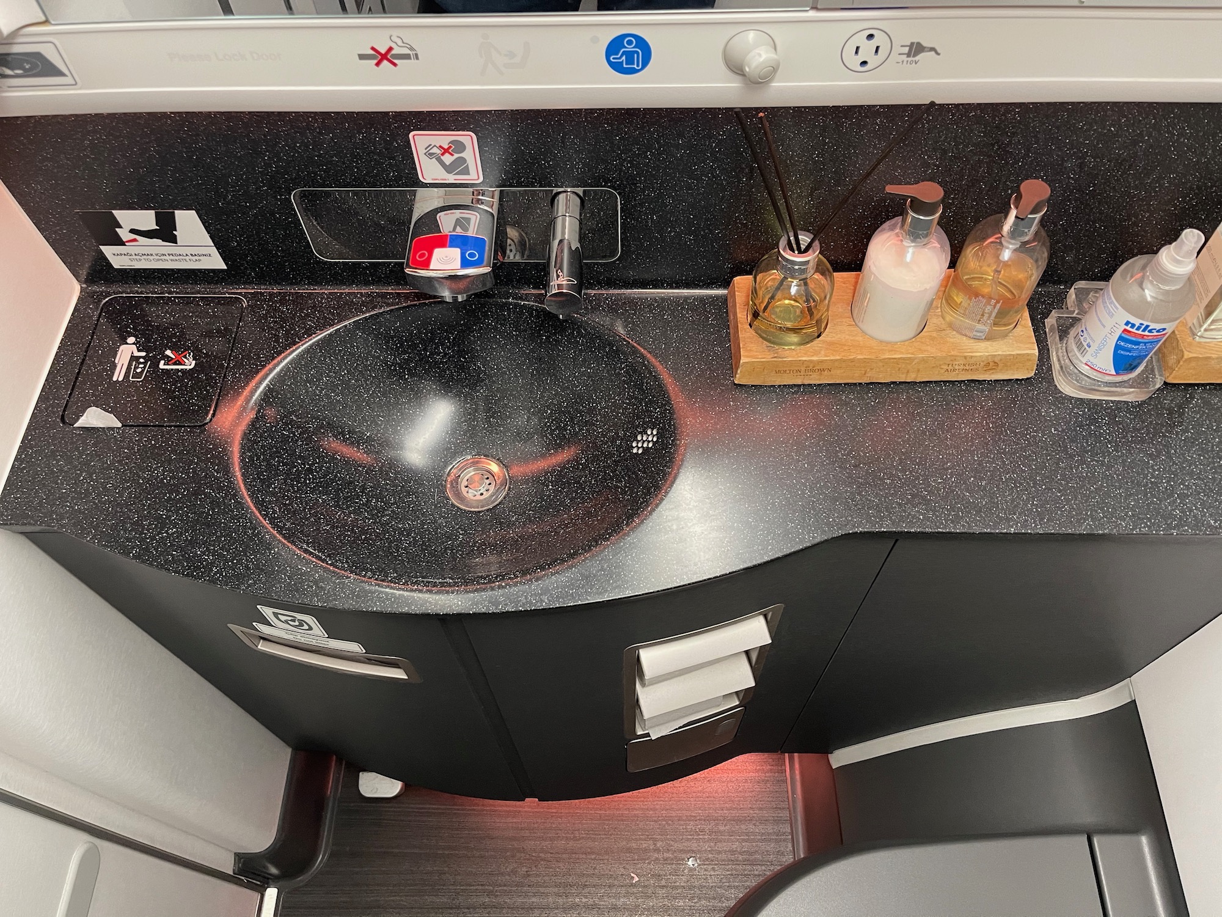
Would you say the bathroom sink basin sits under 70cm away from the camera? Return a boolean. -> false
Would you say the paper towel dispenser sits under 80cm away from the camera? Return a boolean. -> false
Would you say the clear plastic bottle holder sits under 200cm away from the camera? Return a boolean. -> true
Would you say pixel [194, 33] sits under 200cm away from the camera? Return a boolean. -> true
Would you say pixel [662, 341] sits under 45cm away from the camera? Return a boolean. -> false
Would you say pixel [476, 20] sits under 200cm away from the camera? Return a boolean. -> true
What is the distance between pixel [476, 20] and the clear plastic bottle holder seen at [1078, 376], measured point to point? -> about 56.5cm
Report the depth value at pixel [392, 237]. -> about 107.5cm
